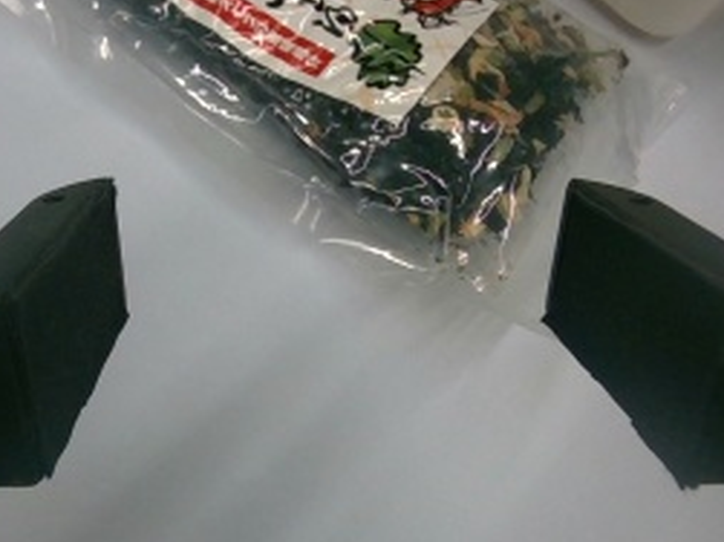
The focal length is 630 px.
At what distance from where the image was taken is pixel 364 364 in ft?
0.639

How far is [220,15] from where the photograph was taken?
22.2 cm

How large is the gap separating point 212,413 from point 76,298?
9.4 cm

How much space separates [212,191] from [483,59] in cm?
11.6

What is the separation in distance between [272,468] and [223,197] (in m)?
0.089

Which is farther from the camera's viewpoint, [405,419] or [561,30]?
[561,30]

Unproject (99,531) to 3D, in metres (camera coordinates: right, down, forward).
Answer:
(-0.065, 0.065, 0.151)

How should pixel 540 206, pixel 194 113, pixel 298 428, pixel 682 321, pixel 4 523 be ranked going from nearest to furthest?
pixel 682 321 < pixel 4 523 < pixel 298 428 < pixel 194 113 < pixel 540 206

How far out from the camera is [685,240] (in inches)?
3.54

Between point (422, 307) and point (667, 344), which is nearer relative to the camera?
point (667, 344)

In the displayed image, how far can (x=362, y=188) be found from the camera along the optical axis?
20.4 centimetres

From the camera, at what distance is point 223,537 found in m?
0.160

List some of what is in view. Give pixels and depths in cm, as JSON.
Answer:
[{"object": "bag", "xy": [364, 61], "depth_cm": 22.4}]

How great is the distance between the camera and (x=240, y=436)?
17.3cm

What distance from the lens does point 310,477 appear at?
174 millimetres

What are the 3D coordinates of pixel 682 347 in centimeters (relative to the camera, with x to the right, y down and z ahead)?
(4.1, 1.0, 8.7)

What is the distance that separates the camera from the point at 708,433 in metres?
0.085

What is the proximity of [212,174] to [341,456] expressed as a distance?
0.101 meters
